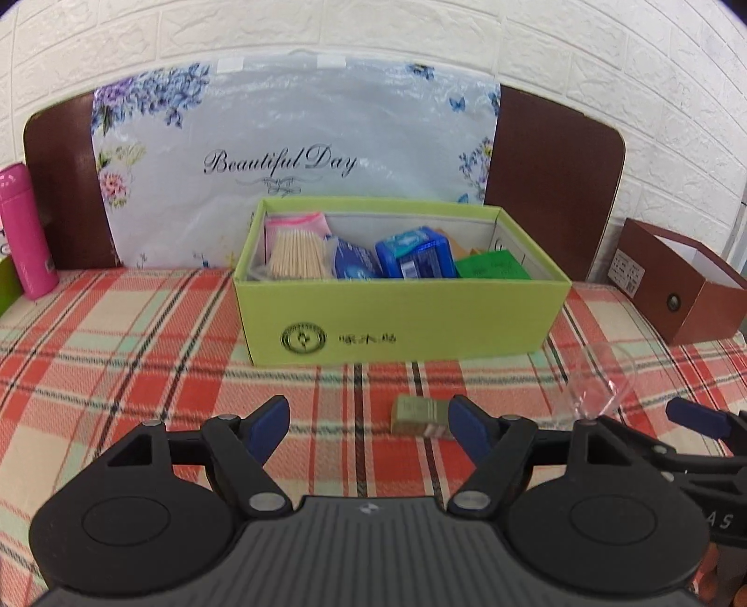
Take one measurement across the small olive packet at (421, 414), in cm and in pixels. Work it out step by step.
Actual size ~ 3.0 cm
Edge pixels: (419, 437), (424, 397)
Size in the image = sqrt((424 - 419)**2 + (437 - 397)**2) = 40 px
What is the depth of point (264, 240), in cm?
33.2
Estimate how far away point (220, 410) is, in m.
0.244
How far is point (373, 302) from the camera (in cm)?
25.2
